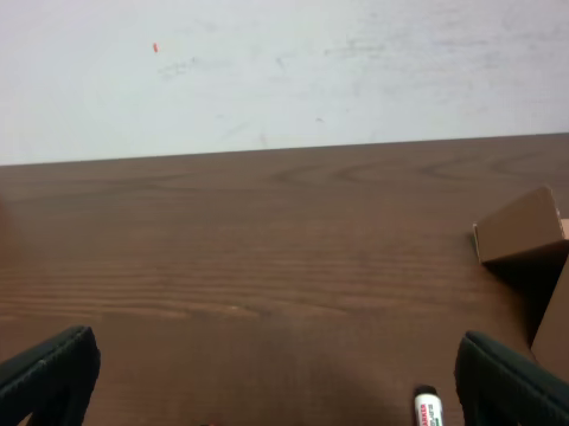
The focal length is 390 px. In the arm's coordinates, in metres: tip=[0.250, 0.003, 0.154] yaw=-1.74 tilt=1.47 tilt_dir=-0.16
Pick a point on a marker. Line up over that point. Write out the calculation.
Marker: at (427, 398)
Going straight down, the gripper lands: below the picture
Error right in the picture ≈ 0.085 m
Error up in the picture ≈ 0.079 m
Picture right, in the arm's axes = (cos(yaw), sin(yaw)) = (cos(-1.74), sin(-1.74)) = (-0.168, -0.986)
Picture up, in the arm's axes = (-sin(yaw), cos(yaw)) = (0.986, -0.168)
Move = error right * picture right + error up * picture up = 0.085 * (-0.168, -0.986) + 0.079 * (0.986, -0.168) = (0.064, -0.097) m
Target = tip + move = (0.250, 0.003) + (0.064, -0.097) = (0.314, -0.094) m
Distance to move = sqrt(0.064^2 + (-0.097)^2) = 0.116 m
Lined up already (within 0.02 m)? 0.116 >= 0.02, so no
